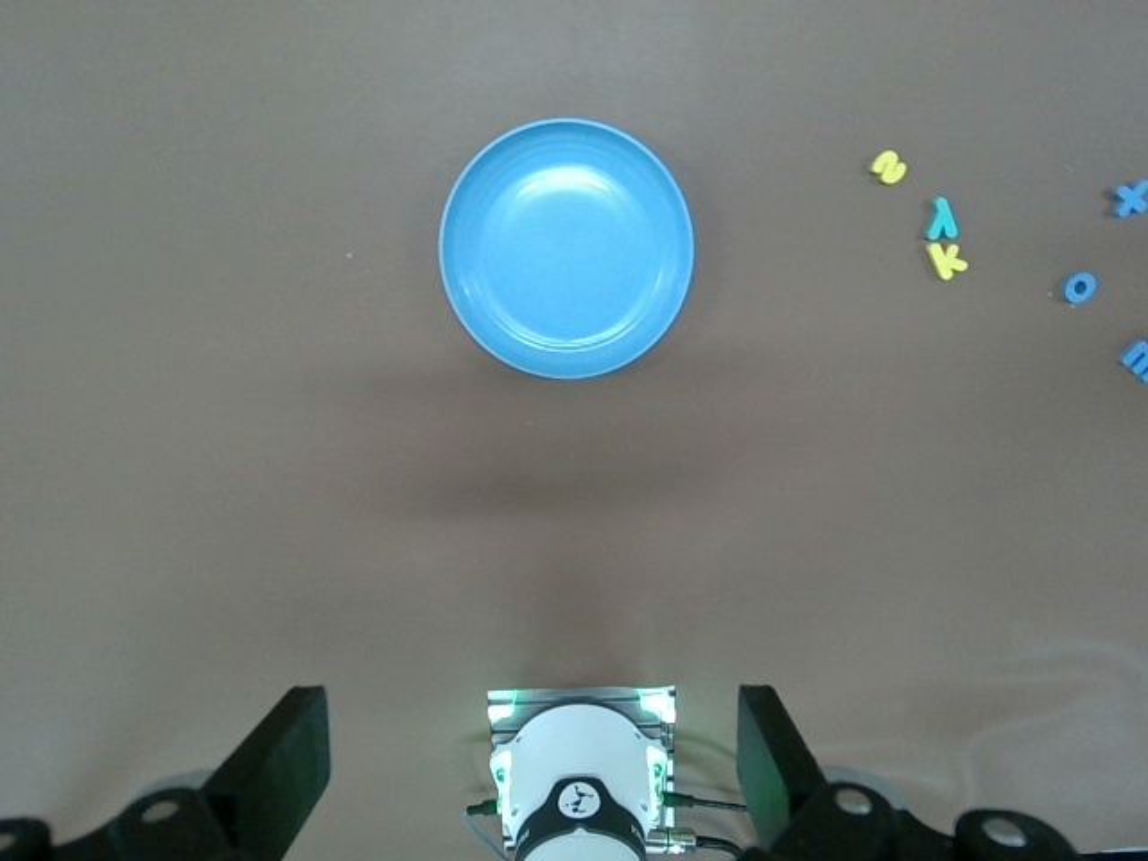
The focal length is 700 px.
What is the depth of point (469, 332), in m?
0.558
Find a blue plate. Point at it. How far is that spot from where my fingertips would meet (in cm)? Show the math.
Where the fingertips would meet: at (536, 701), depth ≈ 16.4 cm
Blue plate: at (567, 232), depth ≈ 54.9 cm
Forward = object depth - fingertip depth = 54.9 - 16.4 = 38.5 cm
Right of the fingertips ≈ 0.1 cm
Down from the fingertips ≈ -22.5 cm
Straight-line distance = √(forward² + right² + down²) = √(38.5² + 0.1² + (-22.5)²) = 44.6 cm
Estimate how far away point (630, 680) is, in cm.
71.0
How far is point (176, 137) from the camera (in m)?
0.523
